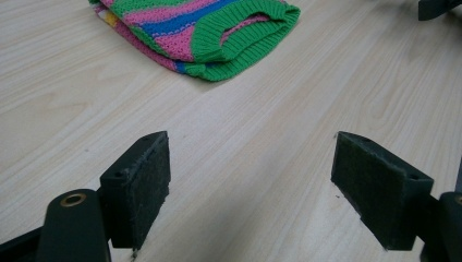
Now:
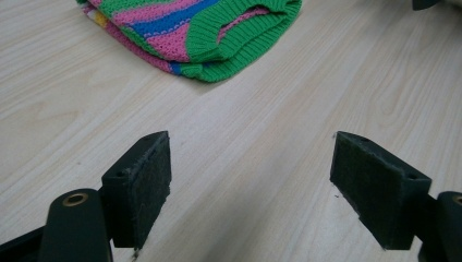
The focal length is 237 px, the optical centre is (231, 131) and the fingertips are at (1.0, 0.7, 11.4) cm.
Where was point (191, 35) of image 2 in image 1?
[196, 37]
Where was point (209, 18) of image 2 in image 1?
[213, 22]
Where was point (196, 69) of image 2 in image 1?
[200, 68]
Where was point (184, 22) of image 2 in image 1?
[190, 25]
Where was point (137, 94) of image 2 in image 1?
[143, 89]
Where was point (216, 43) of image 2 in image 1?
[219, 45]
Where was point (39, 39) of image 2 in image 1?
[52, 35]
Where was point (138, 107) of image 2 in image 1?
[144, 101]
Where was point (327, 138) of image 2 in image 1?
[320, 137]
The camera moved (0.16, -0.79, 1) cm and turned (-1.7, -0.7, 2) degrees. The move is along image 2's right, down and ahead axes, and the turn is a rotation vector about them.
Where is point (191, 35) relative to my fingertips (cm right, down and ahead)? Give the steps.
Same point in image 1: (196, 37)
Lens distortion: small
With the camera's turn undone = (196, 37) rotated by (1.7, 0.7, -2) degrees = (195, 30)
Parallax in y = 30 - 35 = -5 px, too small to triangulate
Depth by eye ≈ 17.6 cm
Right of the camera = (x - centre x) × depth / focal length = (191 - 231) × 17.6 / 237 = -3.0 cm
Down from the camera = (y - centre y) × depth / focal length = (35 - 131) × 17.6 / 237 = -7.1 cm
Offset = (right, down, depth) - fingertips = (-3.0, -7.1, 17.6) - (1.0, 0.7, 11.4) = (-4.0, -7.8, 6.2) cm
Would closing now pinch that exact spot? no
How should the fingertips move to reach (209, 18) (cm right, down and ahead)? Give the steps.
Same point in image 1: (213, 22)
Lens distortion: small
With the camera's turn undone = (213, 22) rotated by (1.7, 0.7, -2) degrees = (212, 14)
Parallax in y = 14 - 18 = -4 px, too small to triangulate
Depth by eye ≈ 19.0 cm
Right of the camera = (x - centre x) × depth / focal length = (209 - 231) × 19.0 / 237 = -1.8 cm
Down from the camera = (y - centre y) × depth / focal length = (18 - 131) × 19.0 / 237 = -9.1 cm
Offset = (right, down, depth) - fingertips = (-1.8, -9.1, 19.0) - (1.0, 0.7, 11.4) = (-2.8, -9.8, 7.6) cm
Would closing now pinch that exact spot? no
